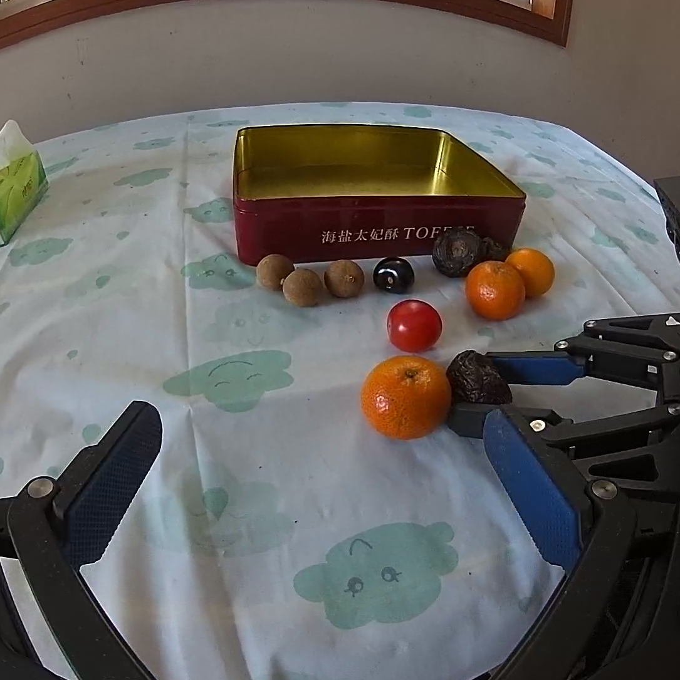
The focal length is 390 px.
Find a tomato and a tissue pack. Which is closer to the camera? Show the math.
Tomato: pixel (412, 319), depth ≈ 20.8 cm
Tissue pack: pixel (5, 184), depth ≈ 28.7 cm
Compare the depths: 20.8 < 28.7
Answer: tomato
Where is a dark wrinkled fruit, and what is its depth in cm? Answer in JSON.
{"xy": [457, 249], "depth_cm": 26.8}
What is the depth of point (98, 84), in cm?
60.0
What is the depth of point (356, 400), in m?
0.192
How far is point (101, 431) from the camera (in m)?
0.165
